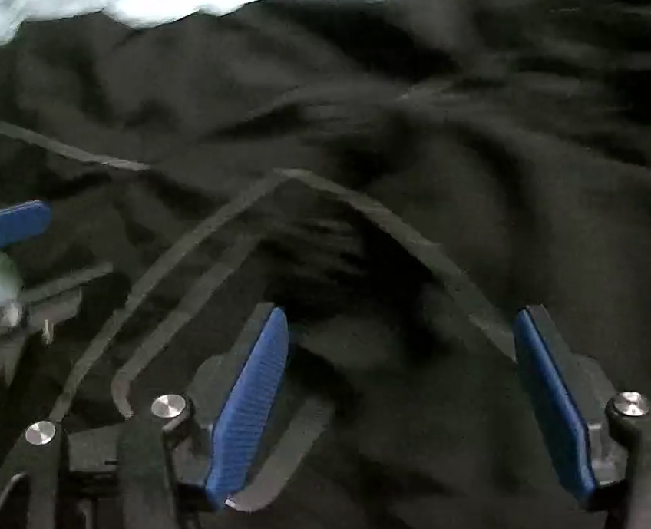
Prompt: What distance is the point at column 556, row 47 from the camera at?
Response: 18.7 cm.

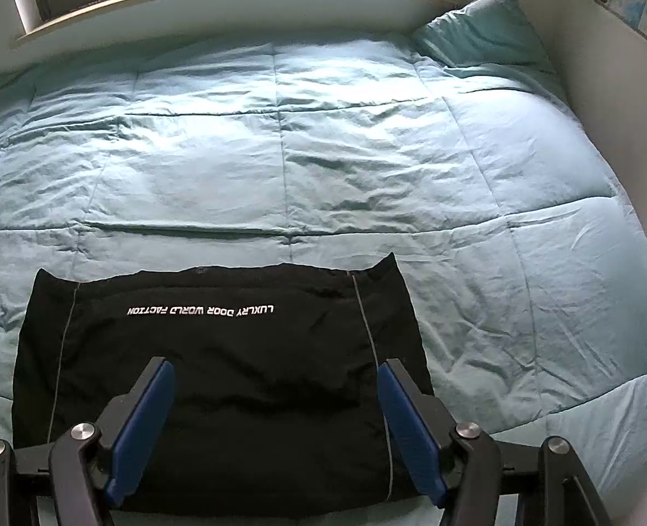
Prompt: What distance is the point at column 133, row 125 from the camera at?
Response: 62.8 cm.

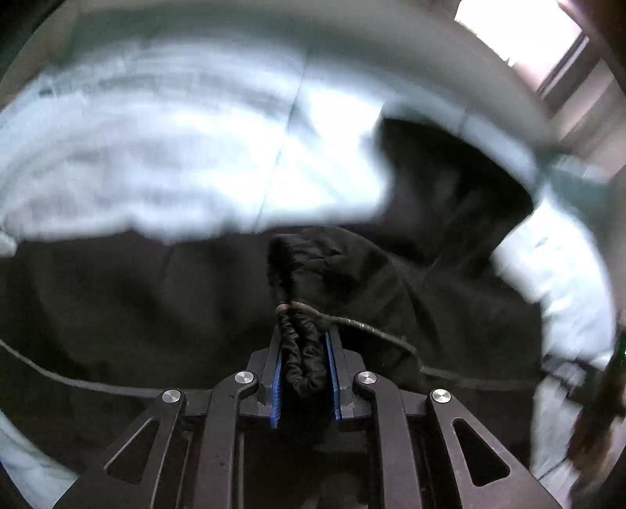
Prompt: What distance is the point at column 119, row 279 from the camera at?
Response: 12.1 cm.

